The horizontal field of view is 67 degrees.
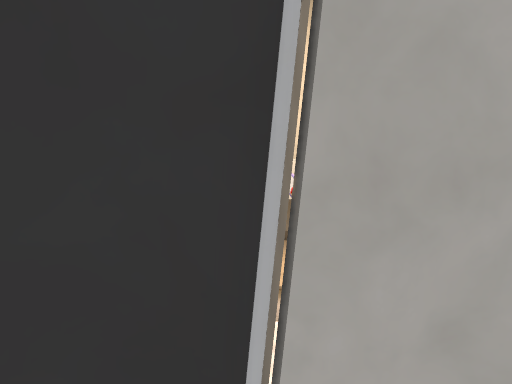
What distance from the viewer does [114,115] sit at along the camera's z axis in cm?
68.5

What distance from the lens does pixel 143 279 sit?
0.726 metres

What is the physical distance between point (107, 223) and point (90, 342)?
0.771 feet

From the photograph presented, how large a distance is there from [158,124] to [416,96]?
1.435 feet

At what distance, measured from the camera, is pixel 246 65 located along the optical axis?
2.221 ft

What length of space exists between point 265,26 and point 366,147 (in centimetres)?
27.0

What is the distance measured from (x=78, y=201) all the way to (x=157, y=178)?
15.0 cm

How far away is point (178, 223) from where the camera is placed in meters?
0.712

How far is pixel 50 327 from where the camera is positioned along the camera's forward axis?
0.735m

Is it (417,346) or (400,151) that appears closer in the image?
(400,151)

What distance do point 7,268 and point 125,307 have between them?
22.7 cm

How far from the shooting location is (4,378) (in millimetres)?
747

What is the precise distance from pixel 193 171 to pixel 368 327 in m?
0.414

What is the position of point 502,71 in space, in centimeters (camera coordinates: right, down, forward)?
(39.7, -19.4, 62.6)

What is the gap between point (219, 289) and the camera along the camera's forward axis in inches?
28.77

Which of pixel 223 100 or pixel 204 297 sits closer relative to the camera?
pixel 223 100

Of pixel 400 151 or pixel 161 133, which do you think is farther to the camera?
pixel 161 133

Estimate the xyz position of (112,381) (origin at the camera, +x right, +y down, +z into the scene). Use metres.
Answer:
(-0.277, 0.366, 0.752)

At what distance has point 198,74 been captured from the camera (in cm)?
67.8

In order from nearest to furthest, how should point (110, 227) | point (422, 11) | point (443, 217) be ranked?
point (422, 11), point (443, 217), point (110, 227)

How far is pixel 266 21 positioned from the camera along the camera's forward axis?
0.668 m

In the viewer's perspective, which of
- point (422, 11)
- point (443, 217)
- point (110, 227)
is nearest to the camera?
point (422, 11)

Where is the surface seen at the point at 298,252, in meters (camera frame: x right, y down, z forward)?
(0.072, 0.103, 0.661)
